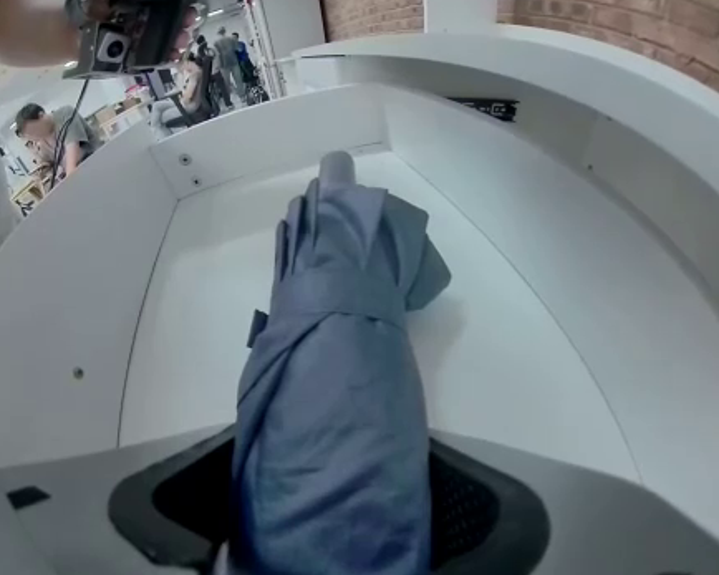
Q1. Does this frame include the umbrella?
A1. Yes

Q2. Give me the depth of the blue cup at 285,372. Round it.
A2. Not in the image

